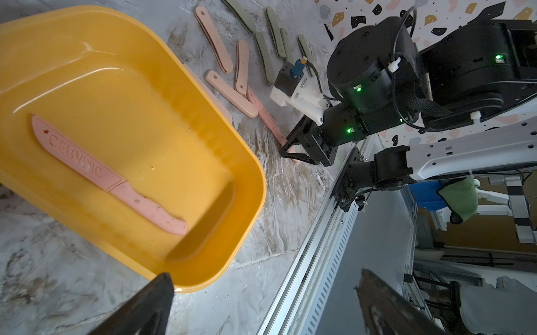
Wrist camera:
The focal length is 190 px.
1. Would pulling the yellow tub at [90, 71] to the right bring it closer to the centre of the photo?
yes
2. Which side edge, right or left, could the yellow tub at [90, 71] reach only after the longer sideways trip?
right
